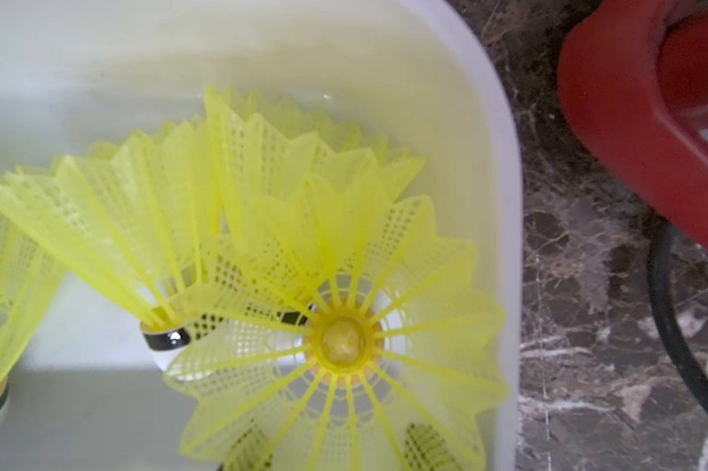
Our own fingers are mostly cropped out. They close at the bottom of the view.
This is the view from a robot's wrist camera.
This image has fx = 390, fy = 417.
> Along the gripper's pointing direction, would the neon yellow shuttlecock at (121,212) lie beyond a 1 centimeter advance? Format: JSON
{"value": true}
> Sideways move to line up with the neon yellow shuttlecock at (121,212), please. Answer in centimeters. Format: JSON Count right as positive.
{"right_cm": -5.4}
